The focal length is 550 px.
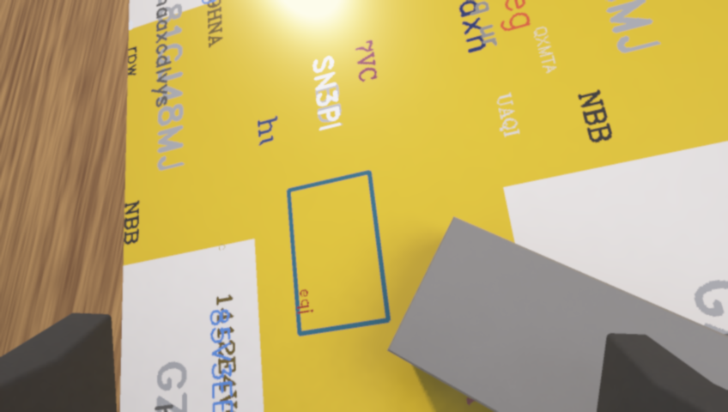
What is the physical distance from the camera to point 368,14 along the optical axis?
0.26 m

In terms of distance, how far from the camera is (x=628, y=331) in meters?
0.17

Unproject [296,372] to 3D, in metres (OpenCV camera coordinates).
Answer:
(-0.028, 0.069, 0.227)

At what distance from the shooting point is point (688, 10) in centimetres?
21.8

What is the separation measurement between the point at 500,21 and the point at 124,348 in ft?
0.74

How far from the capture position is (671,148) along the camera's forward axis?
20.6cm

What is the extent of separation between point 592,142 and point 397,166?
7.9 centimetres

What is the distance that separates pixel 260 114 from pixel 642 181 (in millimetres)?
170

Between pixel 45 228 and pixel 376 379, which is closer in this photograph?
pixel 376 379

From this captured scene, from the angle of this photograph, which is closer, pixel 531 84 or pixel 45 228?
pixel 531 84

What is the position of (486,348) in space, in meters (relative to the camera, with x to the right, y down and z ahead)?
(0.040, 0.047, 0.180)

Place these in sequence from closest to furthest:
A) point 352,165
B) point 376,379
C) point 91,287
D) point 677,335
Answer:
point 677,335 → point 376,379 → point 352,165 → point 91,287

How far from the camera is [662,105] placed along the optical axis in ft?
0.69

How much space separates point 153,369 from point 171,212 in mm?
73

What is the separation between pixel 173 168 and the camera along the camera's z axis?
0.901 feet

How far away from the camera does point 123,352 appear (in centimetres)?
25.5

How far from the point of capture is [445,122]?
0.24m

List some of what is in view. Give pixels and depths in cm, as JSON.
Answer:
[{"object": "block", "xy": [531, 326], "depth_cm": 17.7}]
